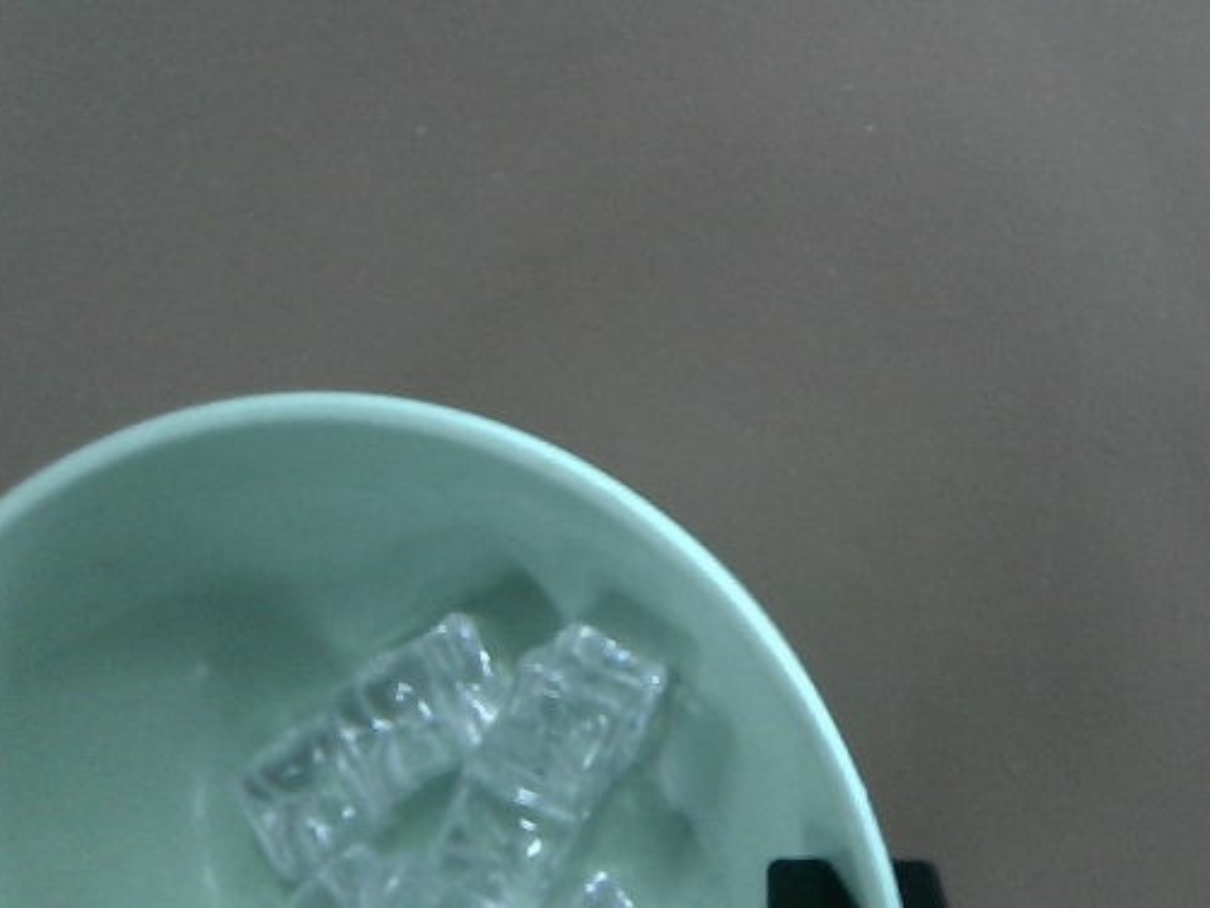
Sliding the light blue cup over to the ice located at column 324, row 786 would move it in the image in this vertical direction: down.
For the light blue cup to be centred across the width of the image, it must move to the right.
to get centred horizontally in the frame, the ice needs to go right.
